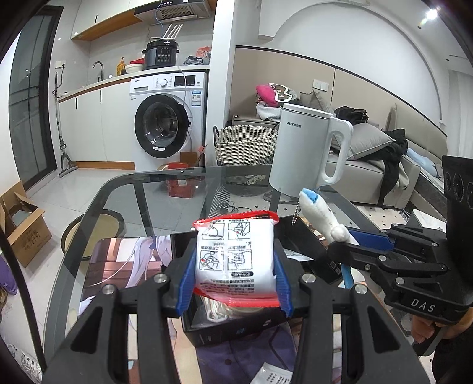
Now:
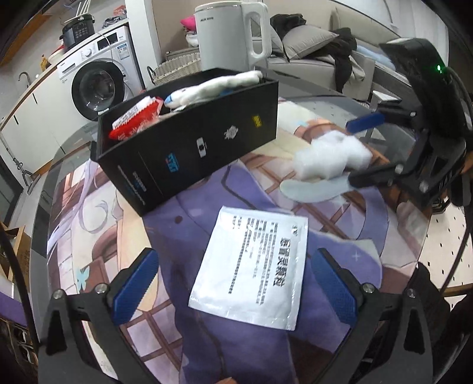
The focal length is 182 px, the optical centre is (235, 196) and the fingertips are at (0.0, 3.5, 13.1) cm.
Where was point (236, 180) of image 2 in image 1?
[280, 341]
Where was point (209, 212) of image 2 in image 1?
[253, 364]
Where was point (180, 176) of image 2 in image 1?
[240, 334]
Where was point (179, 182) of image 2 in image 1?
[237, 336]
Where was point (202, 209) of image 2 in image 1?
[249, 360]
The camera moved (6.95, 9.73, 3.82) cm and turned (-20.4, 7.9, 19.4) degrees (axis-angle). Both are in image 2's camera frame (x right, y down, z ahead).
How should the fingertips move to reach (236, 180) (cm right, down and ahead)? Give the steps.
Same point in image 1: (280, 341)
Lens distortion: too large to triangulate
Estimated depth ≈ 17.3 cm
Right of the camera = (x - centre x) * depth / focal length = (236 - 235) * 17.3 / 182 = 0.1 cm
Down from the camera = (y - centre y) * depth / focal length = (180 - 196) * 17.3 / 182 = -1.5 cm
Offset = (right, down, depth) - fingertips = (0.1, -1.5, 17.3) - (0.0, 3.5, 13.1) = (0.1, -5.0, 4.2) cm
Would the fingertips close on that exact spot? no
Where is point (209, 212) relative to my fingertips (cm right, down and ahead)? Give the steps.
Same point in image 1: (253, 364)
Lens distortion: too large to triangulate
Estimated depth ≈ 15.3 cm
Right of the camera = (x - centre x) * depth / focal length = (209 - 235) * 15.3 / 182 = -2.2 cm
Down from the camera = (y - centre y) * depth / focal length = (212 - 196) * 15.3 / 182 = 1.3 cm
Offset = (right, down, depth) - fingertips = (-2.2, 1.3, 15.3) - (0.0, 3.5, 13.1) = (-2.2, -2.2, 2.2) cm
Would the fingertips close on that exact spot? no
